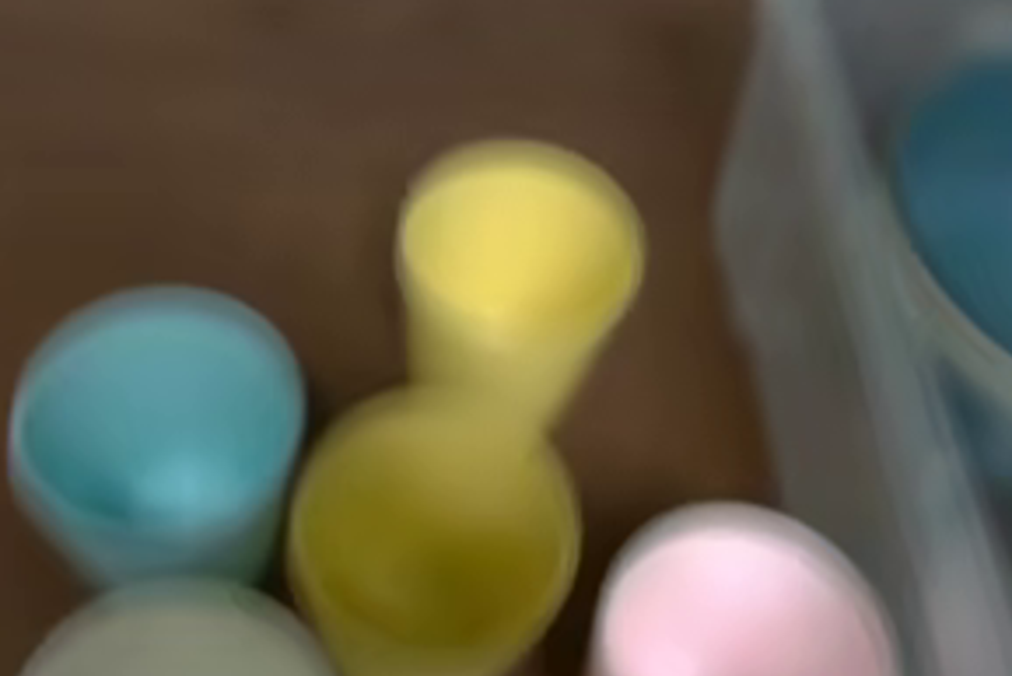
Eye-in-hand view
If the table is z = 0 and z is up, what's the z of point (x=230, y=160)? 0.0 inches
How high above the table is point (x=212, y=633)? 2.8 inches
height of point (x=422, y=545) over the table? 1.0 inches
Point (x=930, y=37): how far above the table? 3.7 inches
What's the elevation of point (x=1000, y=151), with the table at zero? 2.7 inches
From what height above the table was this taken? 14.2 inches
